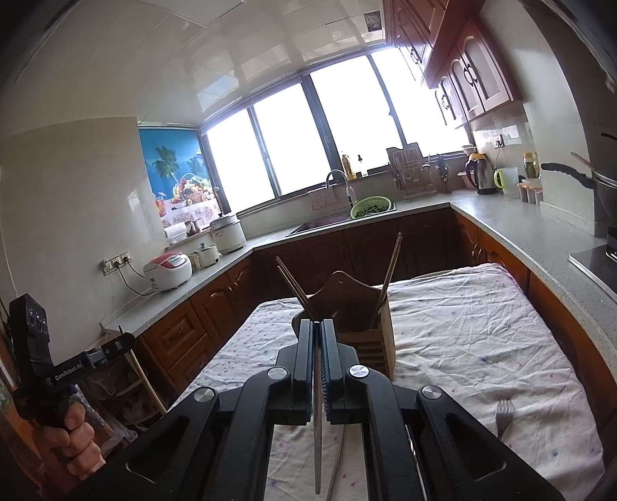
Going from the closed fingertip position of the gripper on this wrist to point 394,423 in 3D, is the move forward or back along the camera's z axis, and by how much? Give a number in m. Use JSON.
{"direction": "back", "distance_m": 0.079}

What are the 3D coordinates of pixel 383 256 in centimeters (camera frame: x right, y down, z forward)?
(45.2, -5.1, 149.4)

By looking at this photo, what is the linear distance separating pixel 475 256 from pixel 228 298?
1439 millimetres

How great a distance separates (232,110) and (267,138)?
1.883 ft

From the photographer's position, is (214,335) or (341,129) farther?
(341,129)

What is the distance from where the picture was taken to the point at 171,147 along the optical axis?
1868 millimetres

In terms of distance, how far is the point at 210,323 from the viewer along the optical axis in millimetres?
1282

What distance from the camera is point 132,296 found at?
4.161 feet

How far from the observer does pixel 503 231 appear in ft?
1.941

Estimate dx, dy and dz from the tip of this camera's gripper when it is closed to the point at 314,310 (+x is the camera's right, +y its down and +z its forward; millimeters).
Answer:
(1, 44, 279)

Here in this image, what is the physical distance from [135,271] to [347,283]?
161.6 cm

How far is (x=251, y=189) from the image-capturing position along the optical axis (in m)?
2.433

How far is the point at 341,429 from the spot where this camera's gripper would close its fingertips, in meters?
0.266

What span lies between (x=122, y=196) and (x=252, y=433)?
1926mm

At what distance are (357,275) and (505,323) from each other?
4.160 feet

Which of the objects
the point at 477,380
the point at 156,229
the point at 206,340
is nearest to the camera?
the point at 477,380

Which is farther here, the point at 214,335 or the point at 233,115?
the point at 233,115

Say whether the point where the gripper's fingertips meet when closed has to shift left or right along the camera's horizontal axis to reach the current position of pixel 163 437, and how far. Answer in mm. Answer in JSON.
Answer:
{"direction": "left", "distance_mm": 43}

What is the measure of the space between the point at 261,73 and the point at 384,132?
4.165ft

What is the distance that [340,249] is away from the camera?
5.135 ft

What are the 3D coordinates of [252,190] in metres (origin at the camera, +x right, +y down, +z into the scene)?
(-0.666, -0.799, 2.433)

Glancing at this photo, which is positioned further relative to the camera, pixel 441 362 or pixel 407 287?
pixel 407 287

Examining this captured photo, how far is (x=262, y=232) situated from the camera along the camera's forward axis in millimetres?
2383

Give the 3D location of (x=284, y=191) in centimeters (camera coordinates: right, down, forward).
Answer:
(-30.3, -74.5, 235.1)

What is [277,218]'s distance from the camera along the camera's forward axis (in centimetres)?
226.9

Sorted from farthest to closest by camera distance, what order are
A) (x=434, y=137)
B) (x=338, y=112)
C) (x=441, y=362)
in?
(x=338, y=112) > (x=434, y=137) > (x=441, y=362)

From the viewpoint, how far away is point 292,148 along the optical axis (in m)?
2.151
